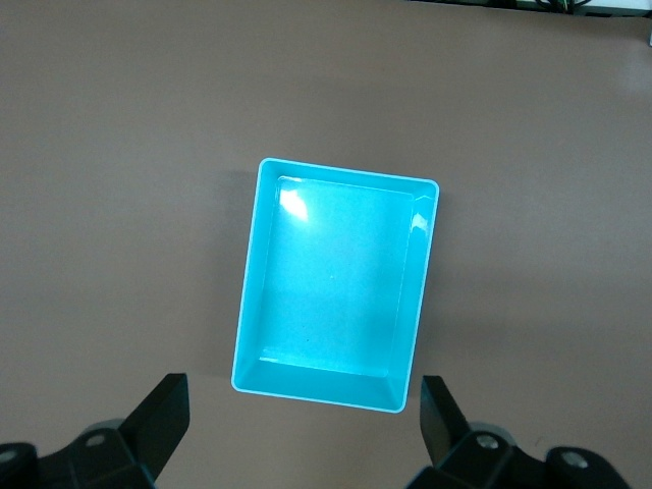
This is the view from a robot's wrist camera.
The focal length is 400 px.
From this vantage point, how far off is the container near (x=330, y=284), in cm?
Roughly 63.4 cm
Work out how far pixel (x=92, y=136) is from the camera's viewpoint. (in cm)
Roughly 61.8 cm
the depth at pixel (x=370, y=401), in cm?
Roughly 55.9 cm
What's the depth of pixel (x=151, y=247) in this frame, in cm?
Roughly 62.9 cm
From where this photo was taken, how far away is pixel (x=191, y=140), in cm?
Roughly 61.9 cm
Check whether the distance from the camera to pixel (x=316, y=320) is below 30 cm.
No
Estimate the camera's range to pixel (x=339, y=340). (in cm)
Roughly 64.0 cm
